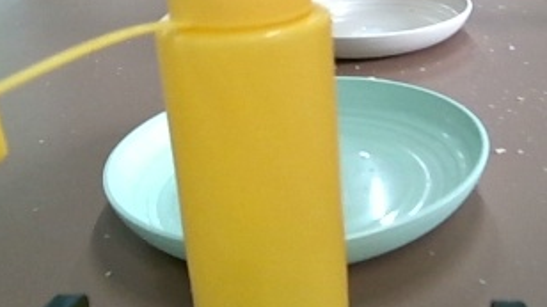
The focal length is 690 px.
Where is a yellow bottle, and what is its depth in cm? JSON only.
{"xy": [244, 45], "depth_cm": 16.9}
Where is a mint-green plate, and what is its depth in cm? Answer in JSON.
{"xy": [414, 146], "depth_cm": 38.9}
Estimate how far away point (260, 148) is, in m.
0.178
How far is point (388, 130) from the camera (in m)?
0.412
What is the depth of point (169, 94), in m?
0.177
